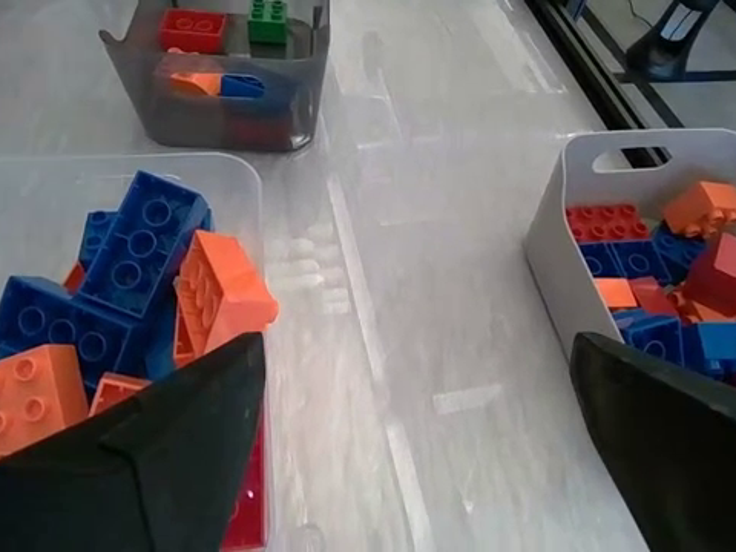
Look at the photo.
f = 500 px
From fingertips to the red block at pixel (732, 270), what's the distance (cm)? ~25.0 cm
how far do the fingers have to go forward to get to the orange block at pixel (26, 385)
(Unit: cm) ~7.2 cm
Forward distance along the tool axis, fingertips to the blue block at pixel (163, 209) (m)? ~0.140 m
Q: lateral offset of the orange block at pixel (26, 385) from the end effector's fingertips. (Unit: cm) left: 14.6 cm
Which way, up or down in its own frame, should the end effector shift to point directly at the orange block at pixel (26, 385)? down
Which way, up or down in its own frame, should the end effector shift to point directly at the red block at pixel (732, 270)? down
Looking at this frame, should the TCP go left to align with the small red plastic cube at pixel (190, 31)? yep
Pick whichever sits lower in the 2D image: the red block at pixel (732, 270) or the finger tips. the finger tips
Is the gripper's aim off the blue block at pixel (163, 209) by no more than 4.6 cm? nope
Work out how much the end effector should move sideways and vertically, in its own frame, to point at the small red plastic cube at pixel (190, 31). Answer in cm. left: 16.1 cm and up: 10.4 cm
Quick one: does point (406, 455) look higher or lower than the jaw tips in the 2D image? lower
